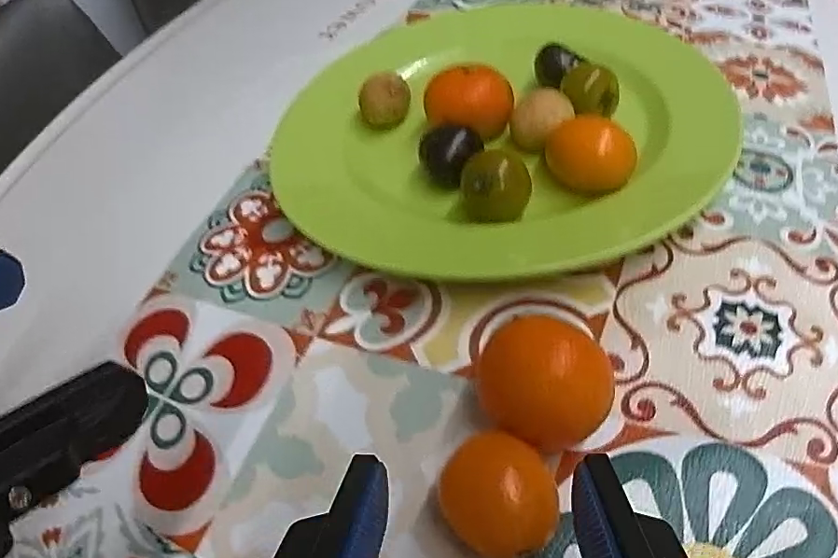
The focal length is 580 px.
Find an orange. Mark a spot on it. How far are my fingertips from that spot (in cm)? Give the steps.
Where the fingertips would meet: at (485, 472), depth ≈ 12.9 cm
Orange: at (499, 498), depth ≈ 13.8 cm
Ahead = object depth − fingertip depth = 13.8 − 12.9 = 0.9 cm
Right of the fingertips ≈ 0.4 cm
Down from the fingertips ≈ 1.0 cm
Total distance = √(ahead² + right² + down²) = √(0.9² + 0.4² + 1.0²) = 1.4 cm
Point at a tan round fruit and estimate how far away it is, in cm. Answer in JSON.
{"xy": [541, 111], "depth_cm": 23.2}
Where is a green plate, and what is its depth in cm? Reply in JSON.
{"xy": [355, 187], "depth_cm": 24.3}
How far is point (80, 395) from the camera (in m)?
0.095
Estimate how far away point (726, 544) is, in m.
0.145
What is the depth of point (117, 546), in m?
0.165
